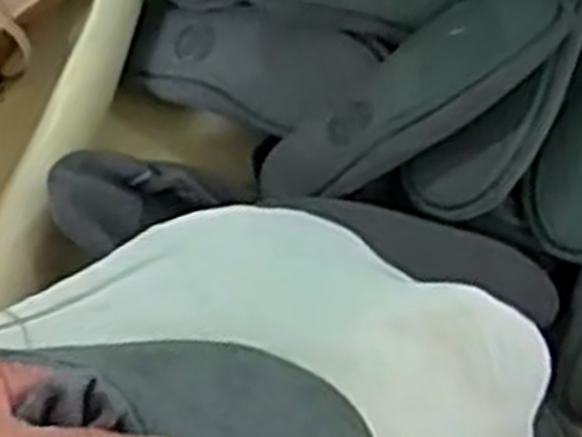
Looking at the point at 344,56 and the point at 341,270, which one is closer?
the point at 341,270

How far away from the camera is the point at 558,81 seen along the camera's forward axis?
2.428 ft

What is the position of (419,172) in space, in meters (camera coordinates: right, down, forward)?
(0.088, -0.031, 0.762)

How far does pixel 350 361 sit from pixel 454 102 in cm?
34.1

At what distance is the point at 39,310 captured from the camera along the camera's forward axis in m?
0.451

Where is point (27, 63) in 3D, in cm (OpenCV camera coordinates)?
(-21.4, -12.6, 88.7)

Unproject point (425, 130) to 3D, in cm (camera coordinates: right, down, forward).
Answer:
(9.0, -5.9, 74.2)

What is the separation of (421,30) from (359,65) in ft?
0.163

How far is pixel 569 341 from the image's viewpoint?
806mm

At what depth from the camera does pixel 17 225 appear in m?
0.773

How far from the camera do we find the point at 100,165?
754 millimetres

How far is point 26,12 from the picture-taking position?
2.837 ft

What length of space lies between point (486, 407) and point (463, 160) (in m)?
0.296

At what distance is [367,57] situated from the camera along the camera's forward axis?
2.618ft

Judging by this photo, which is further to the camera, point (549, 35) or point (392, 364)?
point (549, 35)

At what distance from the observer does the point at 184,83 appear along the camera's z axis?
2.777 ft

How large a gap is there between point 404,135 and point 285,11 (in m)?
0.158

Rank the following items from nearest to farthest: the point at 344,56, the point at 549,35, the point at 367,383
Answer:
1. the point at 367,383
2. the point at 549,35
3. the point at 344,56

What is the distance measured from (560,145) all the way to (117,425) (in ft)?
1.667

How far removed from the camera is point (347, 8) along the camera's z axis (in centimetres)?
79.1

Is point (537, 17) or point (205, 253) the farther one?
point (537, 17)

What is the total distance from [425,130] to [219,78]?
0.587 feet

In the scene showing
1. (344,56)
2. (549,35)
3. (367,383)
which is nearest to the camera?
(367,383)
